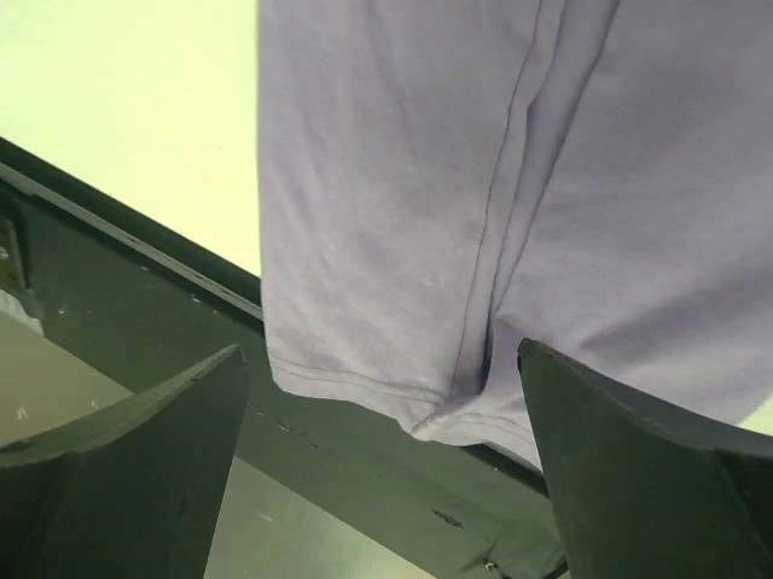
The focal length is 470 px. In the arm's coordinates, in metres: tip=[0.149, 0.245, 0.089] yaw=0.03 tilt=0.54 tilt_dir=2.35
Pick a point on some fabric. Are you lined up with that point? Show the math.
Fabric: pixel (492, 174)
Spot straight below the gripper: (453, 253)
Error right in the picture ≈ 0.015 m
Error up in the picture ≈ 0.039 m
Picture right, in the arm's axes = (cos(yaw), sin(yaw)) = (cos(0.03), sin(0.03)) = (1.000, 0.030)
Picture up, in the arm's axes = (-sin(yaw), cos(yaw)) = (-0.030, 1.000)
Move = error right · picture right + error up · picture up = 0.015 · (1.000, 0.030) + 0.039 · (-0.030, 1.000) = (0.014, 0.039) m
New position = tip + move = (0.149, 0.245) + (0.014, 0.039) = (0.163, 0.284) m
Distance to move = √(0.014² + 0.039²) = 0.041 m
Lined up (within 0.02 m)? 0.041 ≥ 0.02, so no
